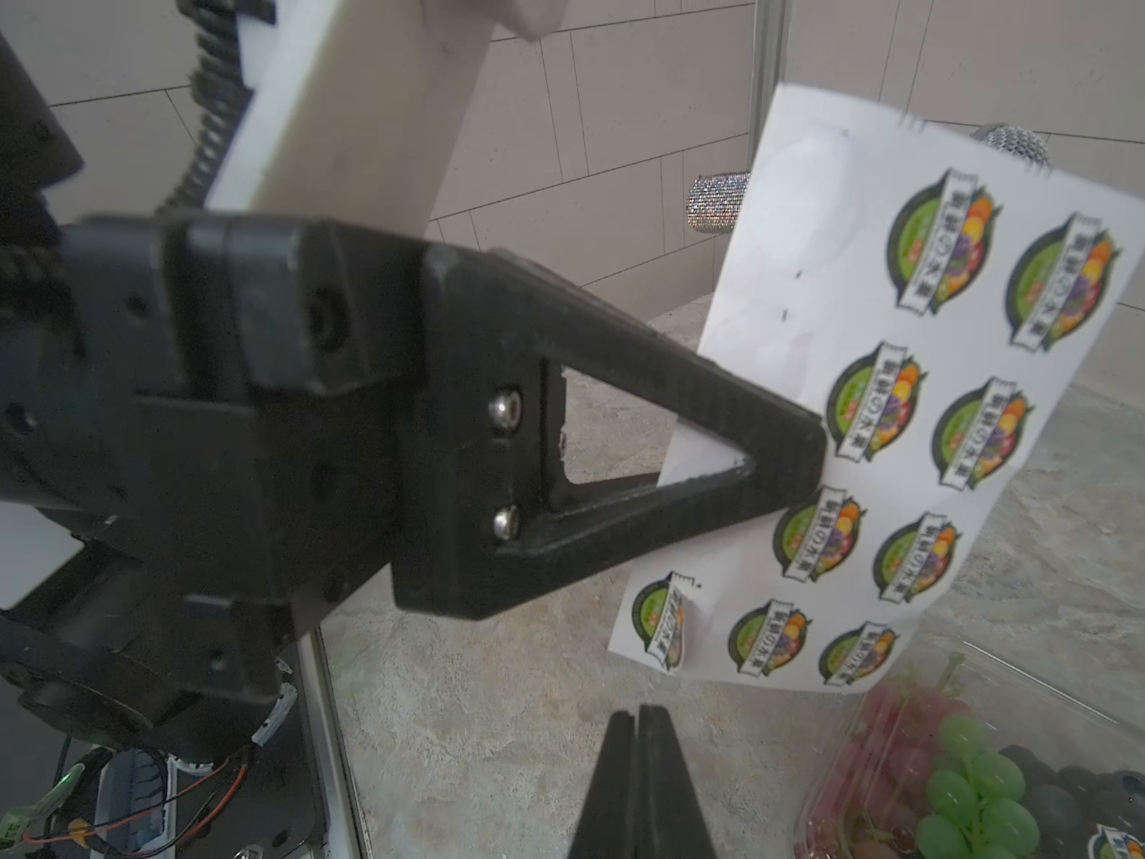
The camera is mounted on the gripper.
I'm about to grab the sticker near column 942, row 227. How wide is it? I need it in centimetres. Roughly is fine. 2 centimetres, roughly.
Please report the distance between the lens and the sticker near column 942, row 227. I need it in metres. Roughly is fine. Its depth is about 0.09 metres.
